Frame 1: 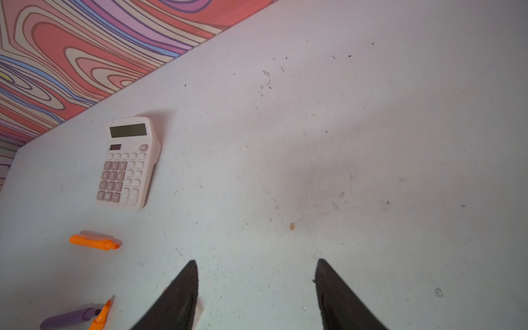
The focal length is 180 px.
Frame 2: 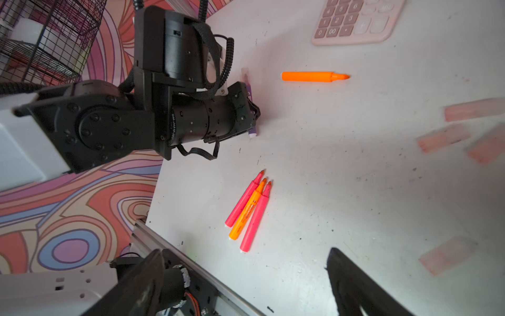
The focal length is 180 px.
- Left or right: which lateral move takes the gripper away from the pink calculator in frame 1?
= right
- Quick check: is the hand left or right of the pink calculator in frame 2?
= left
